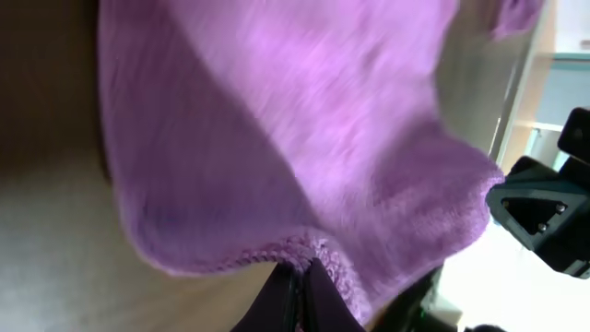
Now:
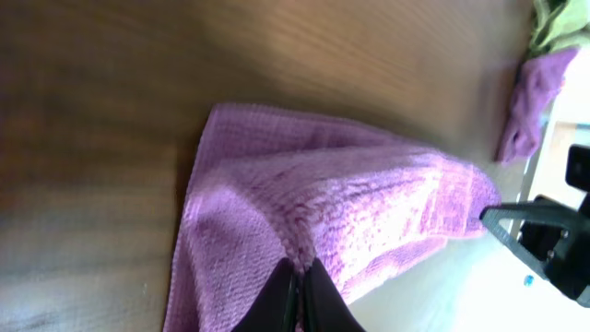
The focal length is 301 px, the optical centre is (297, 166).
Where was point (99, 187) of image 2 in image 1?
out of view
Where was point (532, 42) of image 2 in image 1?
out of view
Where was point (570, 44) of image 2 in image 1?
out of view
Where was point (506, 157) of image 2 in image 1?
[501, 26]
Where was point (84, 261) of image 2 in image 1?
out of view
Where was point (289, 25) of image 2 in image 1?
out of view
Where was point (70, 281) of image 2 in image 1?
out of view
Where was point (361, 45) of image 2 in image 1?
out of view
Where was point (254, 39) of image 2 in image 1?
out of view
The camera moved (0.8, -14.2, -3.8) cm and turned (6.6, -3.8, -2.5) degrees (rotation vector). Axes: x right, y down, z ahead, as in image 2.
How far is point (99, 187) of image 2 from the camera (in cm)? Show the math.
Match in image 1: out of view, so can't triangulate
Depth ~ 9.9 cm
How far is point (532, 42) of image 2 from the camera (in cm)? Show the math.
Match in image 1: out of view, so can't triangulate
Depth ~ 49.9 cm
